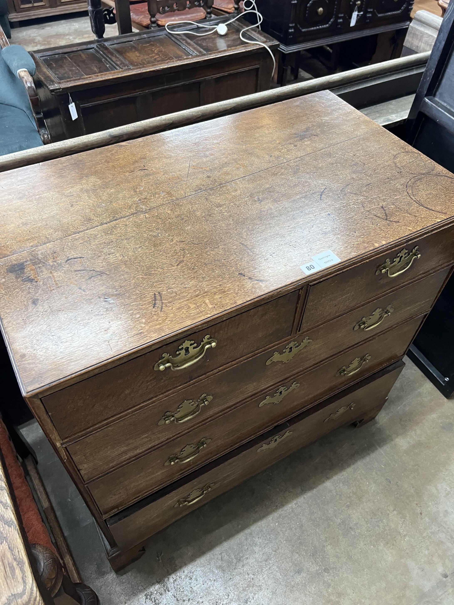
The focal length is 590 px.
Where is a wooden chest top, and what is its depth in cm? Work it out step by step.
Pixel: (140, 55)
Edge pixels: (38, 72), (274, 39)
Size in the image = √((274 − 38)² + (72 − 39)²) = 238 px
True size ≈ 113.2 cm
Distance = focal length × true size ÷ size in the image = 590 × 113.2 ÷ 238 = 280.6 cm
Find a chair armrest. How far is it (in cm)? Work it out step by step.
Pixel: (34, 105)
Edge pixels: (23, 69), (46, 144)
Size in the image = √((46 − 23)² + (144 − 69)²) = 78 px
True size ≈ 33.3 cm
Distance = focal length × true size ÷ size in the image = 590 × 33.3 ÷ 78 = 251.9 cm
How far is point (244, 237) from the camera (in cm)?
155.1
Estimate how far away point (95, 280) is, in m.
1.47
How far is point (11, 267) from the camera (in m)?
1.49
